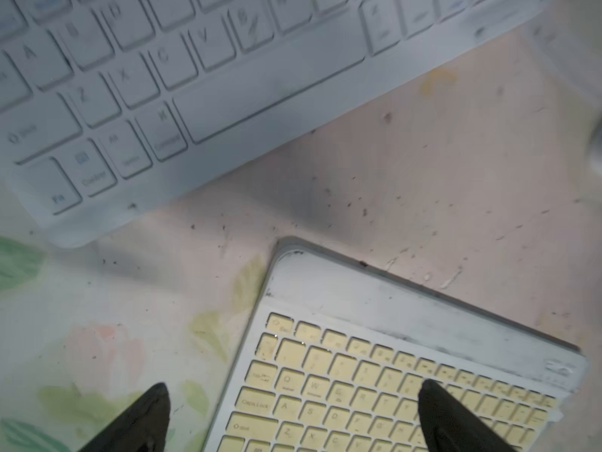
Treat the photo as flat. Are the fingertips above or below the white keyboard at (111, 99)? below
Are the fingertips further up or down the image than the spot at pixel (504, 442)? up
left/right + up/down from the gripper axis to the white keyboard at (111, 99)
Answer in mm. left: 73 mm, up: 89 mm
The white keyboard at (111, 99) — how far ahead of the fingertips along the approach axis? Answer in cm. ~5.2 cm
